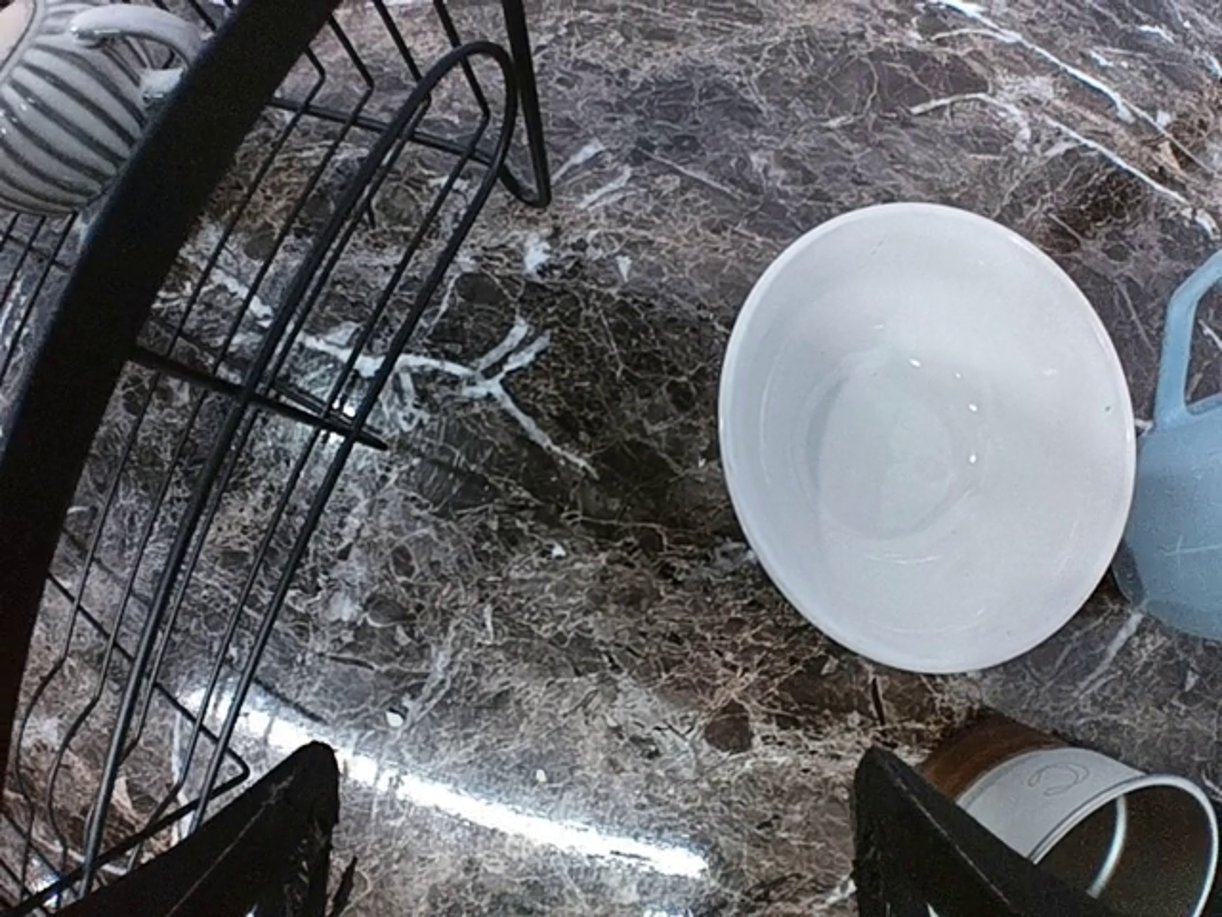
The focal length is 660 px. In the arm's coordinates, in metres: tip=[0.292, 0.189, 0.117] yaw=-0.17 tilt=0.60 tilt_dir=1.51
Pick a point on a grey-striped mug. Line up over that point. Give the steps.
Grey-striped mug: at (83, 81)
Where the gripper would land: (622, 677)
Offset right in the picture ≈ -0.192 m
Offset up in the picture ≈ 0.200 m
Picture right, in the arm's axes = (cos(yaw), sin(yaw)) = (cos(-0.17), sin(-0.17)) = (0.986, -0.169)
Picture up, in the arm's axes = (-sin(yaw), cos(yaw)) = (0.169, 0.986)
Move = offset right * picture right + offset up * picture up = -0.192 * (0.986, -0.169) + 0.200 * (0.169, 0.986) = (-0.156, 0.230) m
Goal = tip + move = (0.292, 0.189) + (-0.156, 0.230) = (0.136, 0.419) m
Length of the move = sqrt((-0.156)^2 + 0.230^2) = 0.278 m
Lined up already (within 0.02 m)? 0.278 >= 0.02, so no
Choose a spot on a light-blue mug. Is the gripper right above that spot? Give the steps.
Light-blue mug: at (1156, 545)
Where the gripper would land: (622, 677)
Offset right in the picture ≈ 0.162 m
Offset up in the picture ≈ 0.034 m
Picture right, in the arm's axes = (cos(yaw), sin(yaw)) = (cos(-0.17), sin(-0.17)) = (0.986, -0.169)
Picture up, in the arm's axes = (-sin(yaw), cos(yaw)) = (0.169, 0.986)
Move = offset right * picture right + offset up * picture up = 0.162 * (0.986, -0.169) + 0.034 * (0.169, 0.986) = (0.165, 0.006) m
Goal = tip + move = (0.292, 0.189) + (0.165, 0.006) = (0.457, 0.195) m
Length of the move = sqrt(0.165^2 + 0.006^2) = 0.165 m
Lined up (within 0.02 m)? 0.165 >= 0.02, so no
